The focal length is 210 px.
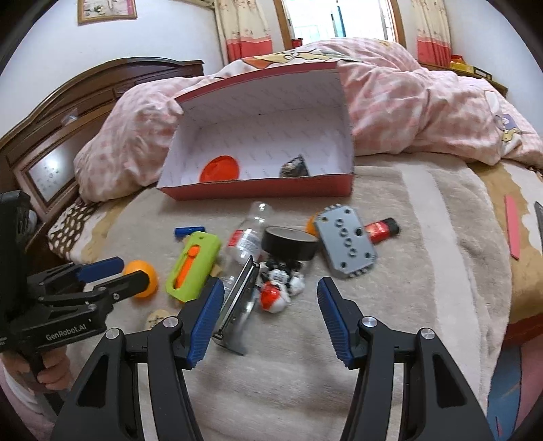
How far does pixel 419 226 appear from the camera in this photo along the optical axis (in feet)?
0.598

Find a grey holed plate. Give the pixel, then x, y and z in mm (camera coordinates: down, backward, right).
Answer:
(345, 241), at (12, -174, 64)

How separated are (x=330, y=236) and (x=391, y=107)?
237 millimetres

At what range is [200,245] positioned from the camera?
0.627 ft

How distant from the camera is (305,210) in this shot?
0.781 feet

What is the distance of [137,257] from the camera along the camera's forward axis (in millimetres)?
242

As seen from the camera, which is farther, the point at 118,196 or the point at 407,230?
the point at 118,196

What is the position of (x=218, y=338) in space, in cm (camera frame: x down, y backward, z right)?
(7.7, -12.8, -3.7)

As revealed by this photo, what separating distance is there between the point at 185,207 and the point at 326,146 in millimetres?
228

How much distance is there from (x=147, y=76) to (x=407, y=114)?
1.640 metres

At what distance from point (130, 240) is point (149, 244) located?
55mm

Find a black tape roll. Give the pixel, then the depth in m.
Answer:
(290, 242), 0.160 m

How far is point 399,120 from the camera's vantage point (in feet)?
0.808

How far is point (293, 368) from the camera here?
0.397ft

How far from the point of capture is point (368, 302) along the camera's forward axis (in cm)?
14.5

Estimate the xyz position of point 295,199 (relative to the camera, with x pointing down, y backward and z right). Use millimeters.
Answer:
(-35, -255, 29)

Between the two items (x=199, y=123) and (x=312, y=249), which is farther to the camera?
(x=199, y=123)

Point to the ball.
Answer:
(152, 285)

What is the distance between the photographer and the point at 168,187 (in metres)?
0.278

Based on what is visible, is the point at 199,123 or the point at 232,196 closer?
the point at 232,196

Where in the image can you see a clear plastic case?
(238, 299)

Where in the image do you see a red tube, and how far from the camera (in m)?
[381,231], 0.182 m
